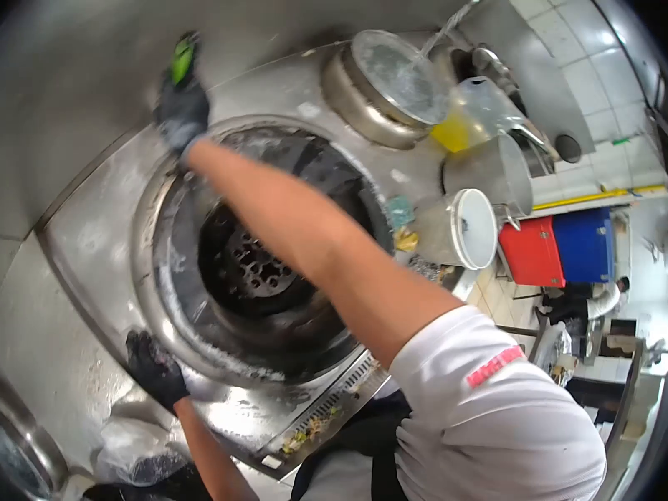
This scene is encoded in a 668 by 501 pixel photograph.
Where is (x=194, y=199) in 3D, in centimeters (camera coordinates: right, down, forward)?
(-22.2, -8.4, 36.2)

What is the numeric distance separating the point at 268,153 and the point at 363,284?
330mm

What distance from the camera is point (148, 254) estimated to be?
0.310 meters

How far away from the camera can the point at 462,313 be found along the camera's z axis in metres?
0.157

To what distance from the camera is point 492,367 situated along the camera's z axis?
4.78 inches

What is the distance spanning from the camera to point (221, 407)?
28.27 inches

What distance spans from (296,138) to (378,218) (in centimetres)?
21.0

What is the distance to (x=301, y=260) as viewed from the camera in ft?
0.767

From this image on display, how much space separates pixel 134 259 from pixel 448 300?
0.419 metres

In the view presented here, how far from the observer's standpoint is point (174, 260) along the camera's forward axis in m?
0.330

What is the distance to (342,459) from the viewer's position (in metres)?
0.244

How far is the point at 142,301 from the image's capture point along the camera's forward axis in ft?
1.070

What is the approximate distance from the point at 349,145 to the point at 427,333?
0.596 metres

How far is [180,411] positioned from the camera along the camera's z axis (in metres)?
0.356

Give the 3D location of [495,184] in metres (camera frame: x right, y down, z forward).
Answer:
(0.506, -0.208, 0.668)

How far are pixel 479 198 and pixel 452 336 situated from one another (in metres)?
0.741

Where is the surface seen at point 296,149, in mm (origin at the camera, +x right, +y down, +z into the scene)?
(-66, -183, 437)
